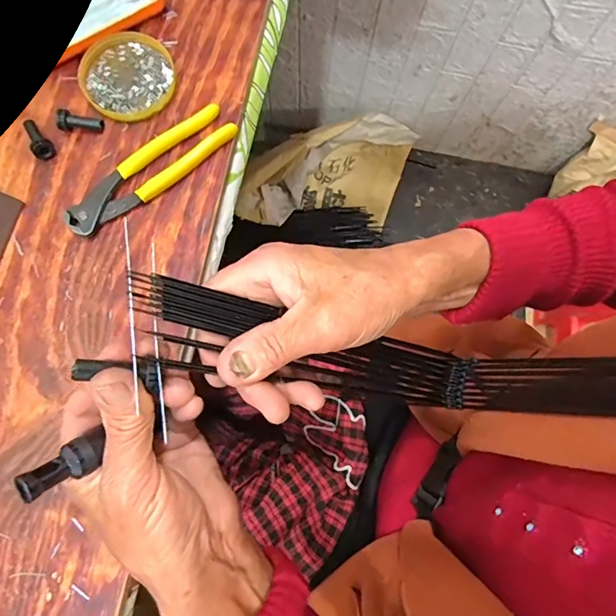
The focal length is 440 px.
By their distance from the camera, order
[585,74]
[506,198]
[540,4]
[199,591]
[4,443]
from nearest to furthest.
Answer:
[199,591], [4,443], [540,4], [585,74], [506,198]

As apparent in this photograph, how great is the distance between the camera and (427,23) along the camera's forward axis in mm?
848

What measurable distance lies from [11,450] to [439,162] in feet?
3.98

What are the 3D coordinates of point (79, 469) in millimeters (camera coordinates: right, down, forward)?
(-106, 75, 204)

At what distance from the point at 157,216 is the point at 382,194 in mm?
896

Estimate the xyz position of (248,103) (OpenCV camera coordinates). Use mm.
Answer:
(-59, -203, 438)

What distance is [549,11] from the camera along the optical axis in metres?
0.77

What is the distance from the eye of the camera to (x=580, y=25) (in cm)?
78.5

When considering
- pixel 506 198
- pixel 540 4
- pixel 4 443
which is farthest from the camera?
pixel 506 198

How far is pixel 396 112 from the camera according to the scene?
3.649 ft

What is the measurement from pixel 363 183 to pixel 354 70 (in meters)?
0.29

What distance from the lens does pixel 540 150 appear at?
3.737 feet

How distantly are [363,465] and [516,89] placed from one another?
2.932 feet

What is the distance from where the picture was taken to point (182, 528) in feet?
0.69

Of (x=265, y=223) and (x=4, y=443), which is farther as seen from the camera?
(x=265, y=223)

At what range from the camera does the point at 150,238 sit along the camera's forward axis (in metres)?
0.39

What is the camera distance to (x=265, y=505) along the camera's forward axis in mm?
465

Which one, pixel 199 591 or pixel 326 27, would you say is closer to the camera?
pixel 199 591

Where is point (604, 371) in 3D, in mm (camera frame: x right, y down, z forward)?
(140, 30, 209)

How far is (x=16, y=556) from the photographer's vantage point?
0.33 m

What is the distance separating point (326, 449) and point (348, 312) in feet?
1.15

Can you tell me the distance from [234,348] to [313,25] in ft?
2.99
